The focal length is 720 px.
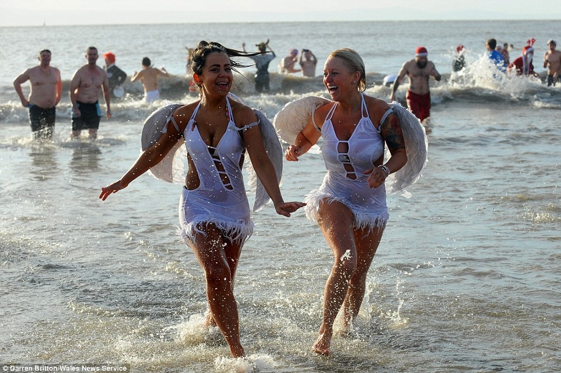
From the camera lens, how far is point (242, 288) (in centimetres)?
578

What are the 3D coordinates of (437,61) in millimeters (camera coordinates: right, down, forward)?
(10057, -8034, 46500)

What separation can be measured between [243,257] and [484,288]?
2193 millimetres

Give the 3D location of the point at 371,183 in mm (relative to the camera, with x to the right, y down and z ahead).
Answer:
(545, -19, 4324)

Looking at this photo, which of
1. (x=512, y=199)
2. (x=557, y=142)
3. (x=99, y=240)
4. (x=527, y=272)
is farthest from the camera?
(x=557, y=142)

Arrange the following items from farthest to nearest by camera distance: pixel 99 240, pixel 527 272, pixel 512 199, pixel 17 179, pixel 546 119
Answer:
pixel 546 119 > pixel 17 179 > pixel 512 199 > pixel 99 240 > pixel 527 272

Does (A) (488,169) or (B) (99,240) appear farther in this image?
(A) (488,169)

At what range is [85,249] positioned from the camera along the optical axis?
6852 mm

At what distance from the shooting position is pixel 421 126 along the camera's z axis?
15.4 feet

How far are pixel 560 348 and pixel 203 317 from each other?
2355 mm

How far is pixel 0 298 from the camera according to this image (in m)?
5.47

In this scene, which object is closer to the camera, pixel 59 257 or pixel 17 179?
pixel 59 257

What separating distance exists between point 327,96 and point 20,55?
41.1m

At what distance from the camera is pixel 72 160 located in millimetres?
11914

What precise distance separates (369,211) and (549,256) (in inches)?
99.4

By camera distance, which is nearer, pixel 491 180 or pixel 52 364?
pixel 52 364

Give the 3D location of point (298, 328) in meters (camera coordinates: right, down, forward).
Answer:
(0.13, 0.97, 4.95)

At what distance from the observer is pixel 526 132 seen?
14859 mm

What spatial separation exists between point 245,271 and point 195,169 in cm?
206

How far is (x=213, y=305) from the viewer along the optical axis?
409cm

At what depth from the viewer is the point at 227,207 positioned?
4.29 meters

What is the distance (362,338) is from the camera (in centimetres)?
475

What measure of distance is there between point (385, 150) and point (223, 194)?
1423 mm
